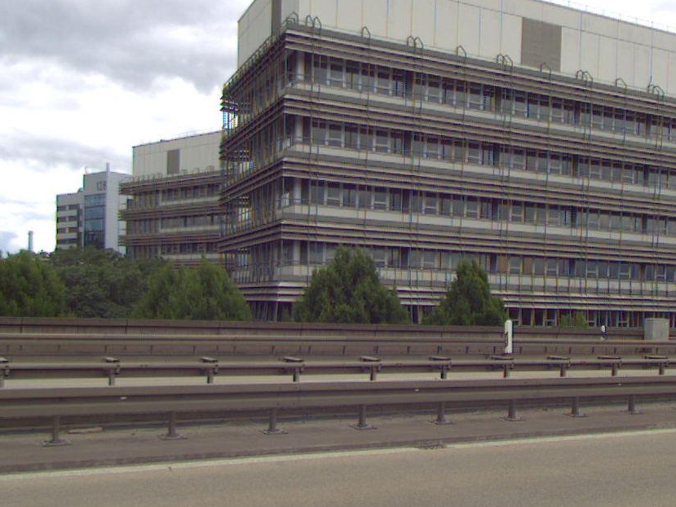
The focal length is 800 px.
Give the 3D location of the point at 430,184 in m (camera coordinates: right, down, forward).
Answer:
(7.11, -5.03, 62.36)

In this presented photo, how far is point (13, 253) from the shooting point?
3545 centimetres

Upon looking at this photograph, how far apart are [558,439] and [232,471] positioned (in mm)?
4554

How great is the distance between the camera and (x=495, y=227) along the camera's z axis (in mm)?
65059

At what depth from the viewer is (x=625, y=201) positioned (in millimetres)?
71408

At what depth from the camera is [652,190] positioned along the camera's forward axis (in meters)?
73.0

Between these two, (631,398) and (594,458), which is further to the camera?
(631,398)

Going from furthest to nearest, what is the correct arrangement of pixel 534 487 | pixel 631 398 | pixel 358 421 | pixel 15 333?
pixel 15 333 → pixel 631 398 → pixel 358 421 → pixel 534 487

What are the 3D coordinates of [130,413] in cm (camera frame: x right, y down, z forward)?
(-260, 194, 999)

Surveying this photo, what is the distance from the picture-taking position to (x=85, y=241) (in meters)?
68.6

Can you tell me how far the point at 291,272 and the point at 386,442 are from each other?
47.4 metres

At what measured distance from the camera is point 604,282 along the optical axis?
7005 cm

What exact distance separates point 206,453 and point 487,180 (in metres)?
58.6

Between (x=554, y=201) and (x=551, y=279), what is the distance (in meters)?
6.35

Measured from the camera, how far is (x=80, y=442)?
8.70 m

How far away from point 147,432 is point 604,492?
17.0 ft

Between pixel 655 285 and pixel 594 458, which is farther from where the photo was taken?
pixel 655 285

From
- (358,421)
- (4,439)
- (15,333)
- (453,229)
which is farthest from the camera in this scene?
(453,229)

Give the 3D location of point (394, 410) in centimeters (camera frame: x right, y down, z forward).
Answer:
(83, 222, 1166)

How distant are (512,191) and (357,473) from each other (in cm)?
6040

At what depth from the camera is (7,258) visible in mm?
35777

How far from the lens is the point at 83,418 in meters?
9.61

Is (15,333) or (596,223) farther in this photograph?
(596,223)
